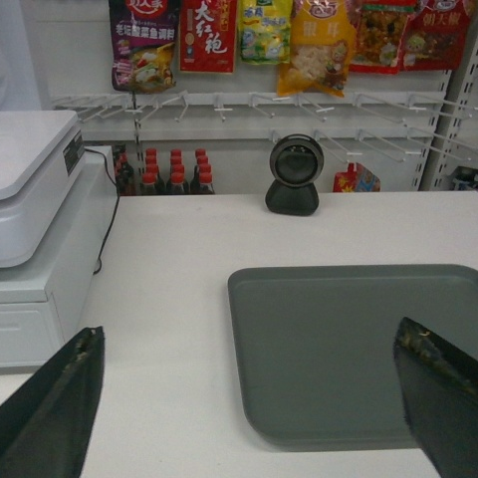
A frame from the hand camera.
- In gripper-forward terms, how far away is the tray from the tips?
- 0.27 m
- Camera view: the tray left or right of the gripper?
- right
